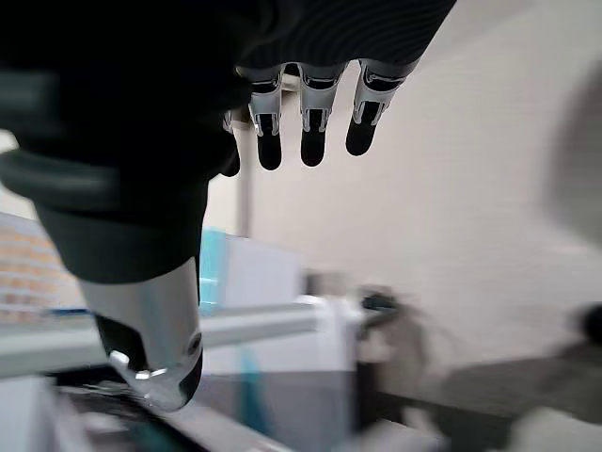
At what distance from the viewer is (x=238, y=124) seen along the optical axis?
138.2 centimetres

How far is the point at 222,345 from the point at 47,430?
0.207m

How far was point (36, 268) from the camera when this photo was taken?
1.243 feet

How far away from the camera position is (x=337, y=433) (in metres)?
0.569

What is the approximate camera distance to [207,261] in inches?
19.94

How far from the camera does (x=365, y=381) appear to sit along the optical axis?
773 millimetres

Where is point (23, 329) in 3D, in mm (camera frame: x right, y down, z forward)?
(-322, 115, 341)

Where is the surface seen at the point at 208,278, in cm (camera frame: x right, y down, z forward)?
(-15.2, 8.2, 50.1)

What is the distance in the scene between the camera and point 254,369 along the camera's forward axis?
47.0 centimetres

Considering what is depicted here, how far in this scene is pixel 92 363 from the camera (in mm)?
330

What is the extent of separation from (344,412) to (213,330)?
0.349 metres

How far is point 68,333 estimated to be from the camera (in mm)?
357

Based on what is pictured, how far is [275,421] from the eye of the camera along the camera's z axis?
1.556 ft

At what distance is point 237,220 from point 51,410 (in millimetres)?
976

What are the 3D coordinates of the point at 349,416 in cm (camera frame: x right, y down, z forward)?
(11.1, 38.4, 60.4)
